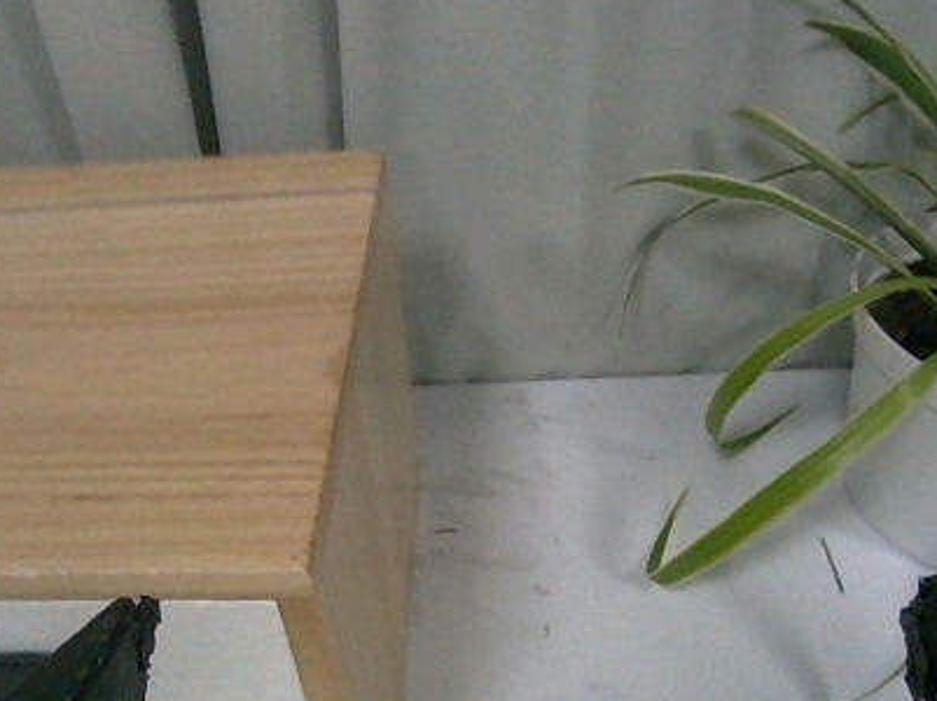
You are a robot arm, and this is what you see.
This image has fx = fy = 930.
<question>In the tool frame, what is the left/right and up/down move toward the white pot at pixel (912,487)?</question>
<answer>right by 0.240 metres, then down by 0.201 metres</answer>
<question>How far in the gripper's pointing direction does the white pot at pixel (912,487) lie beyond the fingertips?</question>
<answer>0.305 metres</answer>
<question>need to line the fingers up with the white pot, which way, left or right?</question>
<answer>right</answer>
